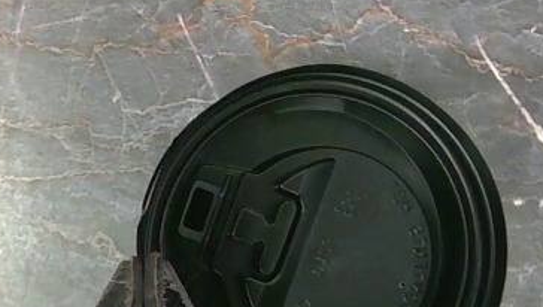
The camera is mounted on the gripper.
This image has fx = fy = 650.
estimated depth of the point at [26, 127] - 19cm
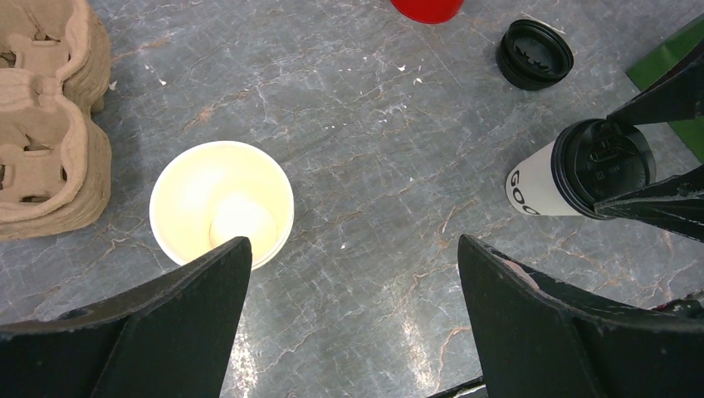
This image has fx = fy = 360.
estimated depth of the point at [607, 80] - 49cm
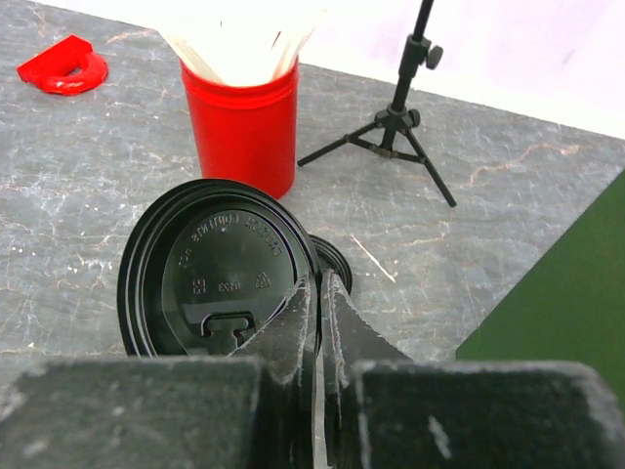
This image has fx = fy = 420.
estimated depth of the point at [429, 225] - 47cm
